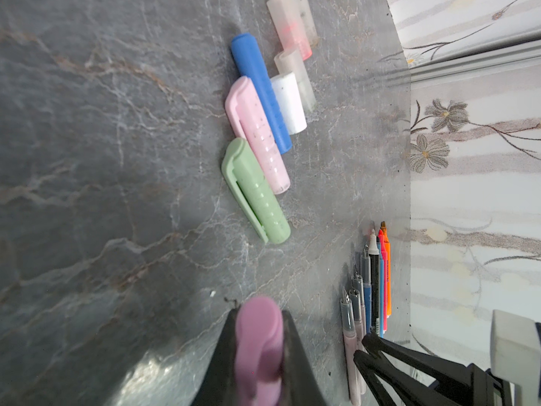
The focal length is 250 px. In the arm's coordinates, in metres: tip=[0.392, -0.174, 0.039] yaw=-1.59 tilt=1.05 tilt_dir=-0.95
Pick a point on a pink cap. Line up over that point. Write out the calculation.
Pink cap: at (259, 321)
Spot straight below the gripper: (215, 305)
Offset right in the image ≈ -0.013 m (measured parallel to the ground, though from here the point appears right of the landing spot)
Offset up in the image ≈ 0.007 m (measured parallel to the ground, though from here the point appears below the landing spot)
Image right, in the arm's axes = (cos(yaw), sin(yaw)) = (cos(-1.59), sin(-1.59)) = (-0.019, -1.000)
Image up, in the arm's axes = (-sin(yaw), cos(yaw)) = (1.000, -0.019)
Move = offset right × image right + offset up × image up = -0.013 × (-0.019, -1.000) + 0.007 × (1.000, -0.019) = (0.007, 0.013) m
Target = tip + move = (0.392, -0.174) + (0.007, 0.013) = (0.399, -0.161) m
Length of the move = √(0.007² + 0.013²) = 0.015 m
Lined up already (within 0.02 m)? 0.015 < 0.02, so yes
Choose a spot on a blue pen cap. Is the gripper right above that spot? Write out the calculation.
Blue pen cap: at (244, 45)
Spot straight below the gripper: (215, 305)
Offset right in the image ≈ 0.005 m
Offset up in the image ≈ 0.106 m
Image right, in the arm's axes = (cos(yaw), sin(yaw)) = (cos(-1.59), sin(-1.59)) = (-0.019, -1.000)
Image up, in the arm's axes = (-sin(yaw), cos(yaw)) = (1.000, -0.019)
Move = offset right × image right + offset up × image up = 0.005 × (-0.019, -1.000) + 0.106 × (1.000, -0.019) = (0.106, -0.007) m
Target = tip + move = (0.392, -0.174) + (0.106, -0.007) = (0.498, -0.181) m
Length of the move = √(0.106² + (-0.007)²) = 0.106 m
Lined up (within 0.02 m)? 0.106 ≥ 0.02, so no
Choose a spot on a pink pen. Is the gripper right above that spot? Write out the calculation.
Pink pen: at (246, 116)
Spot straight below the gripper: (215, 305)
Offset right in the image ≈ 0.009 m
Offset up in the image ≈ 0.077 m
Image right, in the arm's axes = (cos(yaw), sin(yaw)) = (cos(-1.59), sin(-1.59)) = (-0.019, -1.000)
Image up, in the arm's axes = (-sin(yaw), cos(yaw)) = (1.000, -0.019)
Move = offset right × image right + offset up × image up = 0.009 × (-0.019, -1.000) + 0.077 × (1.000, -0.019) = (0.077, -0.010) m
Target = tip + move = (0.392, -0.174) + (0.077, -0.010) = (0.469, -0.184) m
Length of the move = √(0.077² + (-0.010)²) = 0.078 m
Lined up (within 0.02 m)? 0.078 ≥ 0.02, so no
